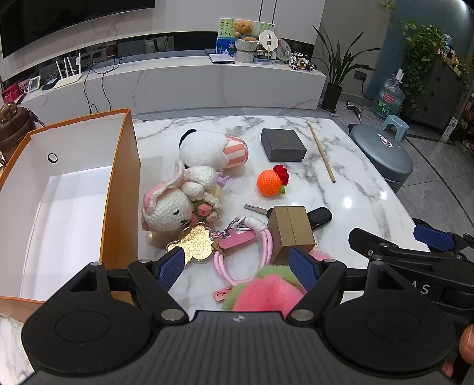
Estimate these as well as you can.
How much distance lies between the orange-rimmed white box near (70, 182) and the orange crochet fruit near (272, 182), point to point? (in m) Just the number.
0.372
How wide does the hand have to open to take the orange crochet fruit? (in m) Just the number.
0.053
